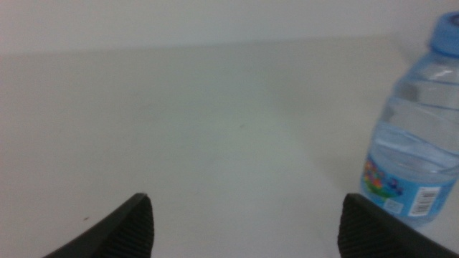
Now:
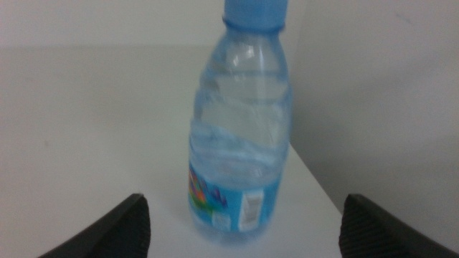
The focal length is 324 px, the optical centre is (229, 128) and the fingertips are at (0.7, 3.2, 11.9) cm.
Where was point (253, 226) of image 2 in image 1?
[423, 214]
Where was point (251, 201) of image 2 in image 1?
[426, 194]
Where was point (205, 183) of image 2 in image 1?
[383, 173]
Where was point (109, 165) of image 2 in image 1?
[290, 147]
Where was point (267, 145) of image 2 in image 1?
[449, 149]
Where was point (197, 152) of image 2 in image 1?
[380, 147]
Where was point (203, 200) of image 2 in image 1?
[378, 186]
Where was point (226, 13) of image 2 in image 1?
[433, 40]
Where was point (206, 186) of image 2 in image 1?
[384, 176]
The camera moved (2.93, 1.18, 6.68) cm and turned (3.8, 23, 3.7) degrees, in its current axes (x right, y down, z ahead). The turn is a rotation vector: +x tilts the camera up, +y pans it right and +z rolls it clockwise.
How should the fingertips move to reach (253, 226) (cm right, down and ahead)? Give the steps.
Same point in image 1: (423, 214)
Lens distortion: small
With the camera's turn undone = (423, 214) rotated by (-3.8, -23, -3.7) degrees = (281, 217)
Disparity in x = 281 − 253 = 28 px
Pixels from centre = 281 − 229 = 52 px
Depth = (focal length × move right − pixels from centre × move ahead) ÷ disparity = (324 × 2.93 − 52 × 6.68) ÷ 28 = (949.32 − 347.36) ÷ 28 = 601.96 ÷ 28 = 21.5 cm
Right of the camera = (x − centre x) × depth ÷ focal length = (253 − 229) × 21.5 ÷ 324 = 1.6 cm
Down from the camera = (y − centre y) × depth ÷ focal length = (226 − 128) × 21.5 ÷ 324 = 6.5 cm
From the fingertips = (right, down, depth) − fingertips = (1.6, 6.5, 21.5) − (0.7, 3.2, 11.9) = (0.9, 3.3, 9.6) cm
If I closed now, would that point be between the fingertips? no
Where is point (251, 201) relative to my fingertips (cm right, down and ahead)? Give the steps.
Same point in image 1: (426, 194)
Lens distortion: small
With the camera's turn undone = (426, 194) rotated by (-3.8, -23, -3.7) degrees = (282, 199)
Disparity in x = 282 − 251 = 31 px
Pixels from centre = 282 − 229 = 53 px
Depth = (focal length × move right − pixels from centre × move ahead) ÷ disparity = (324 × 2.93 − 53 × 6.68) ÷ 31 = (949.32 − 354.04) ÷ 31 = 595.28 ÷ 31 = 19.2 cm
Right of the camera = (x − centre x) × depth ÷ focal length = (251 − 229) × 19.2 ÷ 324 = 1.3 cm
Down from the camera = (y − centre y) × depth ÷ focal length = (201 − 128) × 19.2 ÷ 324 = 4.3 cm
From the fingertips = (right, down, depth) − fingertips = (1.3, 4.3, 19.2) − (0.7, 3.2, 11.9) = (0.6, 1.1, 7.3) cm
If I closed now, would that point be between the fingertips? no
